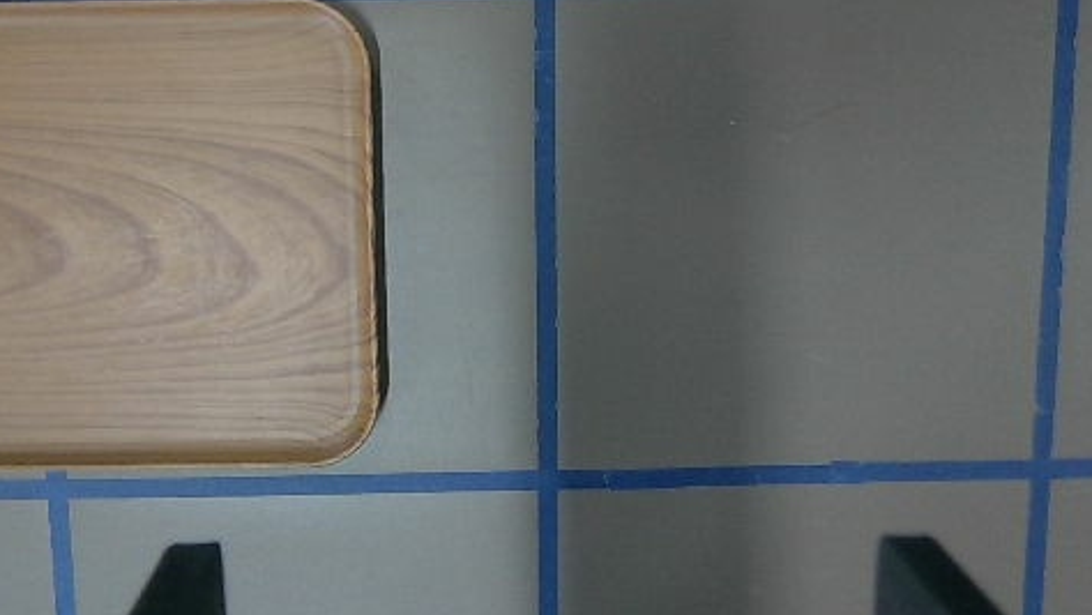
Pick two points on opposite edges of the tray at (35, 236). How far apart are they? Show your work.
True size: about 22.4 cm
Edges: (43, 2), (51, 463)
Size in the image = sqrt((51 - 43)^2 + (463 - 2)^2) = 461 px
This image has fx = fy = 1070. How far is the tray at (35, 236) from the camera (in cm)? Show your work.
Distance = focal length * true size / size in the image = 1070 * 22.4 / 461 = 52.0 cm
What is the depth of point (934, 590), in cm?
12.9
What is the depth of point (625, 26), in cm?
49.7
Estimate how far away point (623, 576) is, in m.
0.533
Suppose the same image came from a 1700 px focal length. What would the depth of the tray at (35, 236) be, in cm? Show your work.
Distance = focal length * true size / size in the image = 1700 * 22.4 / 461 = 82.6 cm
